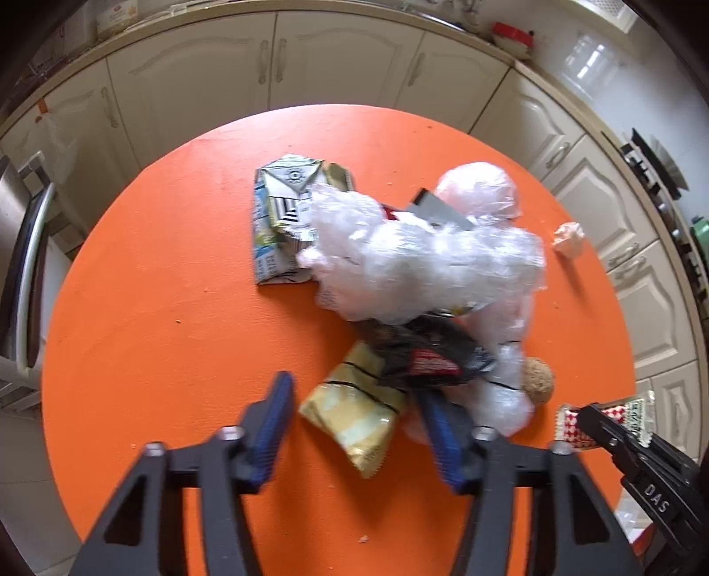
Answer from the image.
Query: How much further away from here is point <177, 320> than point <418, 310>? In millimeters, please.
Result: 29 millimeters.
Query: Point <411, 453> — depth? In millimeters, please.
Result: 130 millimeters.
Query: Would you say point <421, 130> sits under 100 millimeters away from the camera? Yes or no?
Result: No.
Query: Can you estimate how far point <411, 453> is from point <450, 433>? In millimeters, please.
Result: 61 millimeters.
Query: How far is point <421, 130> located from point <307, 513>? In millimeters, please.
Result: 332 millimeters.
